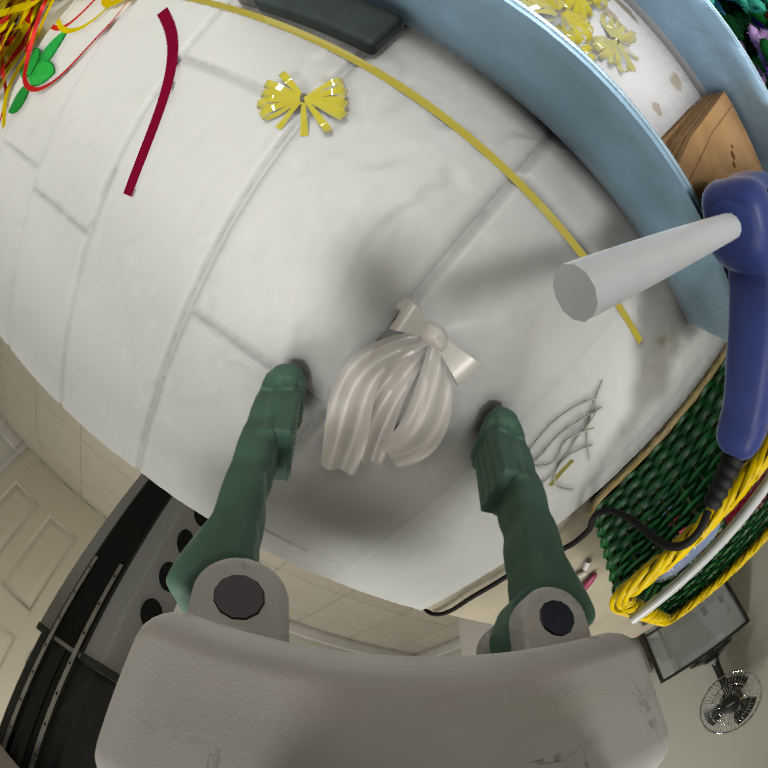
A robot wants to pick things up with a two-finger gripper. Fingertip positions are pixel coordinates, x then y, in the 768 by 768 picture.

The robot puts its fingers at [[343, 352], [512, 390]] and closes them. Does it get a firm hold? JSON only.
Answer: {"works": false, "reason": "slips"}

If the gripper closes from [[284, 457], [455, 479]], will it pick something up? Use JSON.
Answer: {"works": false, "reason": "slips"}

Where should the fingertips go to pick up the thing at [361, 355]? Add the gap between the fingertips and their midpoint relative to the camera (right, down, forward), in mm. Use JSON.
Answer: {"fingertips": [[307, 376], [470, 418]], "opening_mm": 75, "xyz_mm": [3, 6, 140]}

